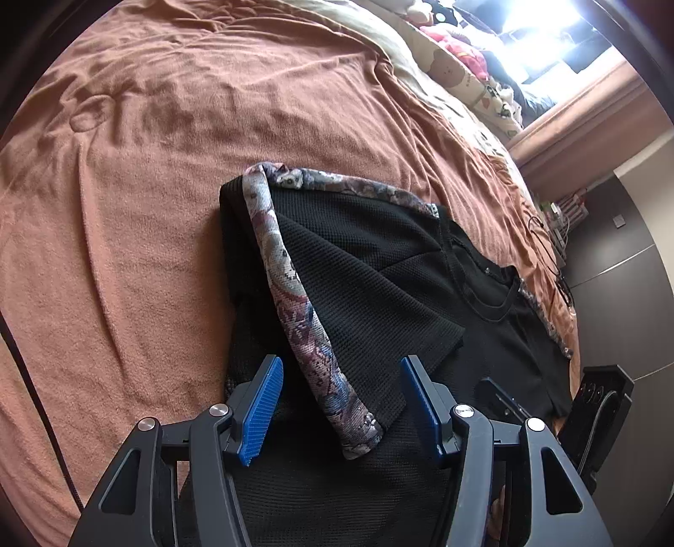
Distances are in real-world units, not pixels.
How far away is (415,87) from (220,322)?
27.78 inches

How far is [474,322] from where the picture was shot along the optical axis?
269 millimetres

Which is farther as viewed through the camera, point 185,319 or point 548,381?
point 548,381

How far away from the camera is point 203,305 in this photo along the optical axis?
14.3 cm

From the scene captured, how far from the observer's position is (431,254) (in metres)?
0.250

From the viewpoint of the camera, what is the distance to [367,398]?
0.547 feet

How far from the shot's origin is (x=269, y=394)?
0.096 m

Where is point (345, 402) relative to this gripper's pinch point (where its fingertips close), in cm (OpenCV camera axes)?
(0.4, 2.9, 0.9)

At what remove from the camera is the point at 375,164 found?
0.833ft

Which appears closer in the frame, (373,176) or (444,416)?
(444,416)

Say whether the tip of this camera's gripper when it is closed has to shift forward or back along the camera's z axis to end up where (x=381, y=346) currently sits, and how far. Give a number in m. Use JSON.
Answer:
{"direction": "forward", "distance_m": 0.058}

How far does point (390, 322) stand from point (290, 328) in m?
0.094

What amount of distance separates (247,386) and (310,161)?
200 millimetres

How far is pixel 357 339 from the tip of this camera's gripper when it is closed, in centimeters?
5.1

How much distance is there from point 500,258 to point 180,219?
0.414 metres

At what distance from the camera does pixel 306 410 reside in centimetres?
14.2

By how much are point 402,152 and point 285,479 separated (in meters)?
0.367

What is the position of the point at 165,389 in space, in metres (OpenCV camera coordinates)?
(-0.095, 0.054, 0.113)

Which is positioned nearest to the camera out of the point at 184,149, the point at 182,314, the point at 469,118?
the point at 182,314

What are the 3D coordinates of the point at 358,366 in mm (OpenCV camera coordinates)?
(14, 51, 173)

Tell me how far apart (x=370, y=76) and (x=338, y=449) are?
54.7cm

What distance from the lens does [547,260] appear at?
57.5 centimetres

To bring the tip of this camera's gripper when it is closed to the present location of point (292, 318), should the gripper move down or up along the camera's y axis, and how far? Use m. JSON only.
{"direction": "up", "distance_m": 0.021}

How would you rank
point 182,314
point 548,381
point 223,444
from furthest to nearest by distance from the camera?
point 548,381, point 182,314, point 223,444

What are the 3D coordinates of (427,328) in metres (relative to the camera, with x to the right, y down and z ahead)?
(0.078, 0.032, 0.219)

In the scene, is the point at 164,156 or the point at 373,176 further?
the point at 373,176

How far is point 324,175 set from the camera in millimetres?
212
